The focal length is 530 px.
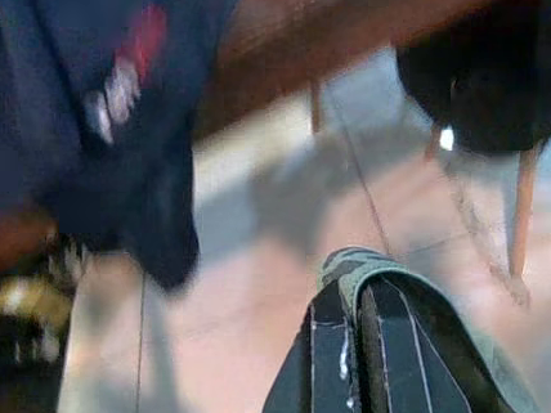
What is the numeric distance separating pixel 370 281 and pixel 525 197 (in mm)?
780

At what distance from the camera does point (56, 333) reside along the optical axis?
1.177 meters

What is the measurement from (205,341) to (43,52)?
2.718 feet

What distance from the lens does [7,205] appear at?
0.339m

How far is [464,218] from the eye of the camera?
0.955 metres

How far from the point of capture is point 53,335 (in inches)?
45.34

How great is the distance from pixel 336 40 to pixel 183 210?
16.5cm

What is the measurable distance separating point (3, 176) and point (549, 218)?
86.8 cm

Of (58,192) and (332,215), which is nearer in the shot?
(58,192)

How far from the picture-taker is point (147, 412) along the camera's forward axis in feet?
3.251

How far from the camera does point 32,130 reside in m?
0.288

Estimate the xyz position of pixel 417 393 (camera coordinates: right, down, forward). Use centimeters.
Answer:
(1.9, 2.5, 6.7)

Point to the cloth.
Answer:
(460, 378)

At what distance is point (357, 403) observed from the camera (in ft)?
0.225

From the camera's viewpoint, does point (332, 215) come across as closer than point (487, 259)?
No

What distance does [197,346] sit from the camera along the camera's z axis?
1037 millimetres

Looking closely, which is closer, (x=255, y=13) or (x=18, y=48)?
(x=18, y=48)

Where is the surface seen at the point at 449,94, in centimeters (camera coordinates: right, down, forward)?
(23.0, -14.7, 67.0)
